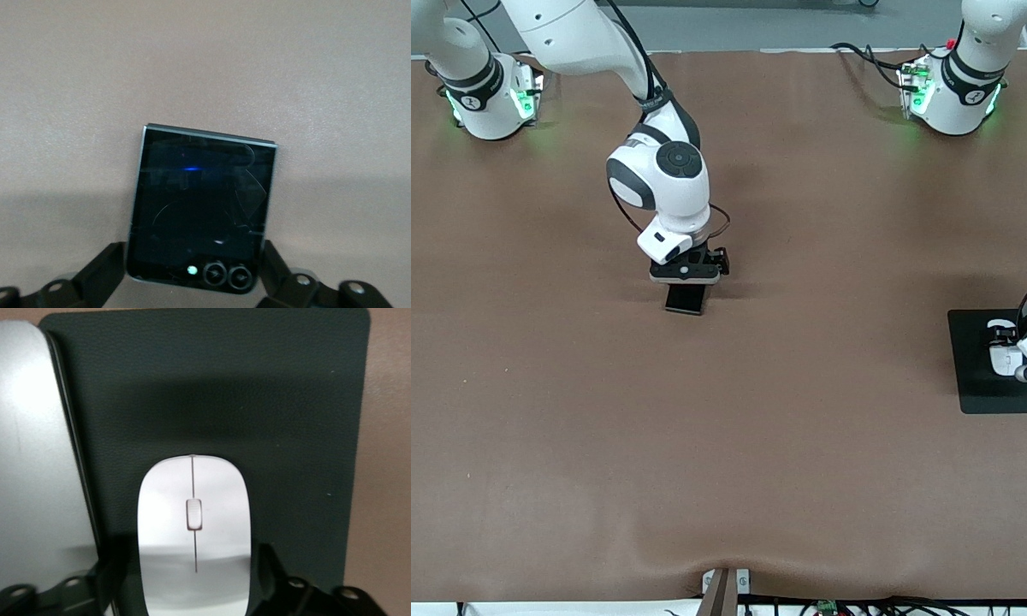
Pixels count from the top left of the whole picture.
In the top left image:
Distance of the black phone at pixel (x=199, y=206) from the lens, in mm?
129mm.
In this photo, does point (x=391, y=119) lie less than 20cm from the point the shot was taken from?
Yes.
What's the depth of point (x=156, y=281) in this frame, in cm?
13cm.
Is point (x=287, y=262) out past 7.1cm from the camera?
Yes.
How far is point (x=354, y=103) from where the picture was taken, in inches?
6in.
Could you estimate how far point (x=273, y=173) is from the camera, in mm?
132mm.
